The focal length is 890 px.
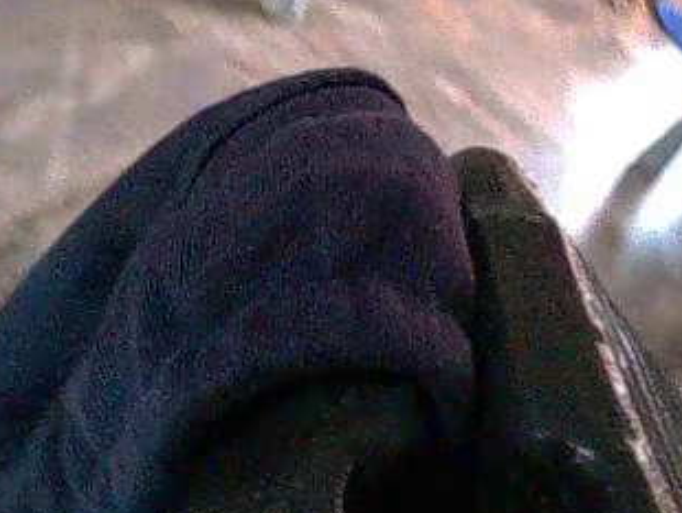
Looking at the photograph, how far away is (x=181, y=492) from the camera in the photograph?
63 mm

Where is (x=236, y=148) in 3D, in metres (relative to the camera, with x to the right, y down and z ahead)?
(-0.009, -0.010, 0.079)

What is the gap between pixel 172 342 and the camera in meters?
0.066

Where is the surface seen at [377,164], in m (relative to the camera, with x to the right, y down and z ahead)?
(0.003, -0.007, 0.070)

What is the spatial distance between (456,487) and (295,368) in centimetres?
1.4

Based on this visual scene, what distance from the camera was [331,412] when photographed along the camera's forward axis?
0.195 feet

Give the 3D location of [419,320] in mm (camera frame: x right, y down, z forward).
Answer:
(5, 4, 63)

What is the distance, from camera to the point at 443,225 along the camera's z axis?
70 millimetres

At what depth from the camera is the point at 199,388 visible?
0.202ft

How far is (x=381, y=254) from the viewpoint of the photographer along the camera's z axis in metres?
0.066

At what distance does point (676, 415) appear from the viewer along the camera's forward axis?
66 millimetres

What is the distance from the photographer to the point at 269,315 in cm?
6.2

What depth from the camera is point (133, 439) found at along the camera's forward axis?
0.065 meters

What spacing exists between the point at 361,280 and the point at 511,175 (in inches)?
1.23

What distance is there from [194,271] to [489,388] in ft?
0.075
